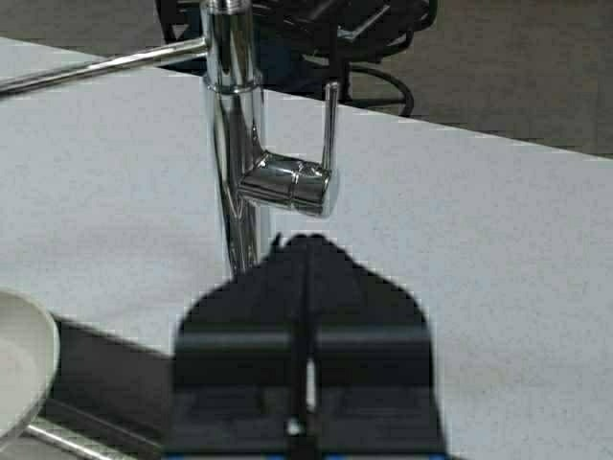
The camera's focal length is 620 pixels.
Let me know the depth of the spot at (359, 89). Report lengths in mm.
Roughly 2620 mm from the viewpoint.
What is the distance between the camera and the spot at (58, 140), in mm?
That's 804 mm.
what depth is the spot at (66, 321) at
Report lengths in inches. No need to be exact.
23 in, roughly.
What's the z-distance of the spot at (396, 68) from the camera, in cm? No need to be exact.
About 297 cm from the camera.
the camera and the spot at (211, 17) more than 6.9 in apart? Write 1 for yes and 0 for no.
1
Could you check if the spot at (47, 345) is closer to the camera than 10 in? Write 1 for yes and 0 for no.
0
